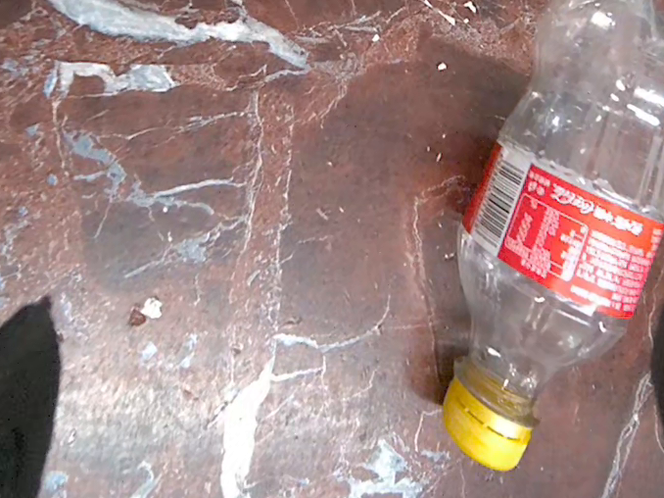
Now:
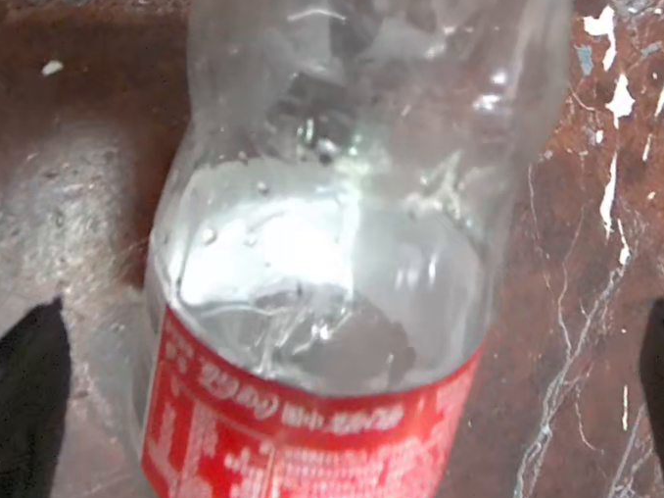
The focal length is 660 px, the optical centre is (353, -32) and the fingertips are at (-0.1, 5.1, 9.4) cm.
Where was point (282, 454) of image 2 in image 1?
[591, 234]
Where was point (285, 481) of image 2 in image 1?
[590, 250]
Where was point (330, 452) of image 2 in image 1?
[612, 238]
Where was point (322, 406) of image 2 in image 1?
[613, 211]
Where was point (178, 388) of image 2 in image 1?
[536, 203]
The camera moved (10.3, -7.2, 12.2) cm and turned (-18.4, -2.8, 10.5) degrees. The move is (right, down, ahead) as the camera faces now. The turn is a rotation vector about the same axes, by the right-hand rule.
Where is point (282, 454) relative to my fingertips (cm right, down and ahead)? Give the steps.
Same point in image 1: (591, 234)
Lens distortion: small
Corrected for the turn = (591, 234) rotated by (18.4, 2.8, -10.5) degrees = (636, -35)
Shift in y = -35 - 454 = -489 px
Pixels from centre = -35 - (-32) = -3 px
Depth = (focal length * move down - pixels from centre * move ahead) / shift = (660 * (-7.2) - (-3) * 12.2) / (-489) = (-4752 - (-36.6)) / (-489) = -4715.4 / (-489) = 9.6 cm
Right of the camera: about -1.0 cm
Down from the camera: about 6.6 cm
From the fingertips = (right, down, depth) - fingertips = (-1.0, 6.6, 9.6) - (-0.1, 5.1, 9.4) = (-0.9, 1.5, 0.2) cm
Would the fingertips close on that exact spot? maybe
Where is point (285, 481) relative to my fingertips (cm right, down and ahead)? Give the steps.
Same point in image 1: (590, 250)
Lens distortion: small
Corrected for the turn = (590, 250) rotated by (18.4, 2.8, -10.5) degrees = (636, -20)
Shift in y = -20 - 481 = -501 px
Pixels from centre = -20 - (-32) = 12 px
Depth = (focal length * move down - pixels from centre * move ahead) / shift = (660 * (-7.2) - 12 * 12.2) / (-501) = (-4752 - 146.4) / (-501) = -4898.4 / (-501) = 9.8 cm
Right of the camera: about -1.0 cm
Down from the camera: about 7.1 cm
From the fingertips = (right, down, depth) - fingertips = (-1.0, 7.1, 9.8) - (-0.1, 5.1, 9.4) = (-0.9, 2.0, 0.4) cm
Would the fingertips close on that exact spot? no
